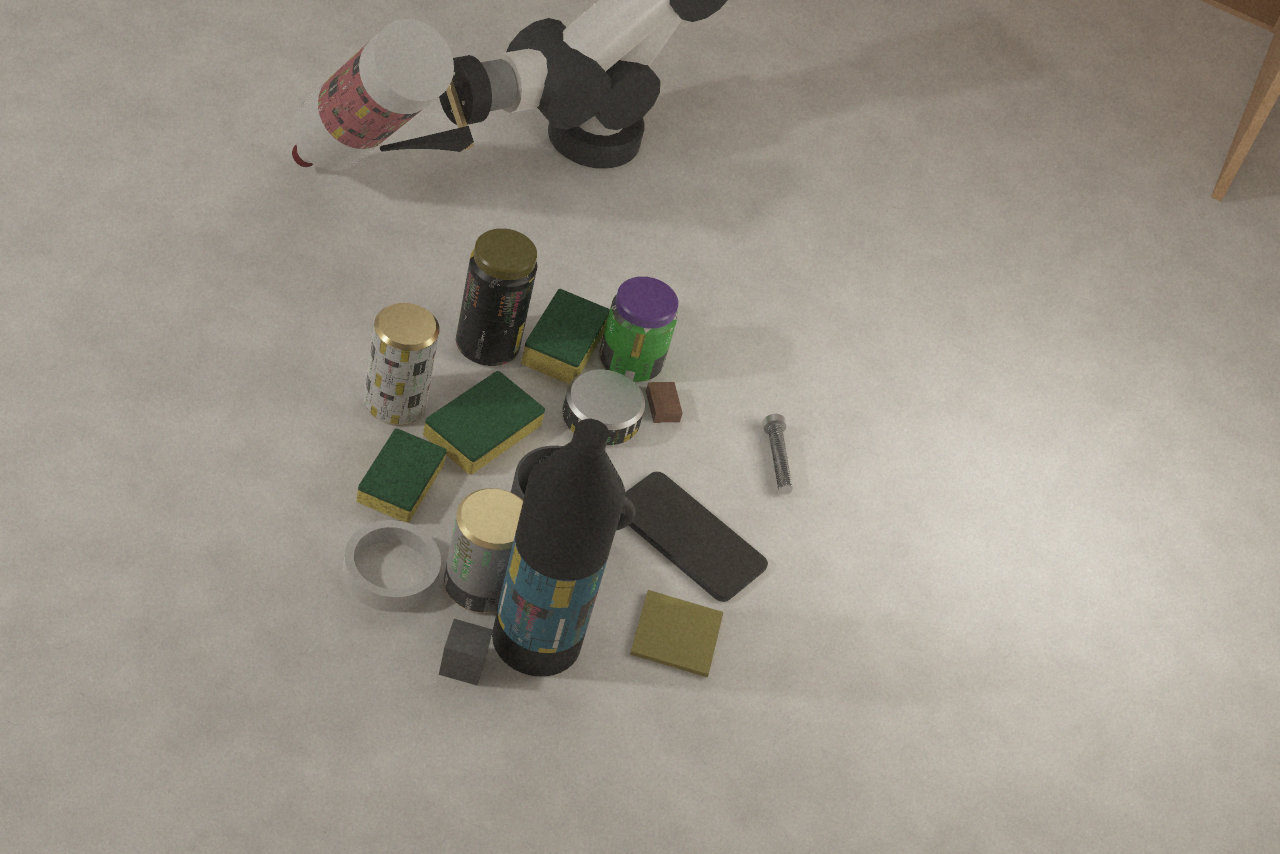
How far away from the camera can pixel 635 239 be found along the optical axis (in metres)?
2.397

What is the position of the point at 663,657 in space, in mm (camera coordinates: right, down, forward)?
(23, 225, 2006)

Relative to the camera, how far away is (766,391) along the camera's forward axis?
89.62 inches

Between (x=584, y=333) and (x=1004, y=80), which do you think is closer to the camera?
(x=584, y=333)

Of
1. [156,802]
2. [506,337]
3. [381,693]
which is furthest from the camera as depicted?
[506,337]

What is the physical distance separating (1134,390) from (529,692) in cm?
86.0

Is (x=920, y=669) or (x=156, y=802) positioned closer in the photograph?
(x=156, y=802)

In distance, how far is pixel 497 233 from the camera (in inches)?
84.45

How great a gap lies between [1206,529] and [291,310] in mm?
1031

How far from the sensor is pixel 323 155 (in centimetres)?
224.1

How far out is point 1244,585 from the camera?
222.3cm

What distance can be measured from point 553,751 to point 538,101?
78.5 cm

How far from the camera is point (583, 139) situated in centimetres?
244.2

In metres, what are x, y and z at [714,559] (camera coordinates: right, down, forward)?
(0.076, 0.135, 2.095)

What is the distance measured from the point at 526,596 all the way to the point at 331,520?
26.4cm

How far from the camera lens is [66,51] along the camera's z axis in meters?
2.422

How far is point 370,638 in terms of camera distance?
6.436ft
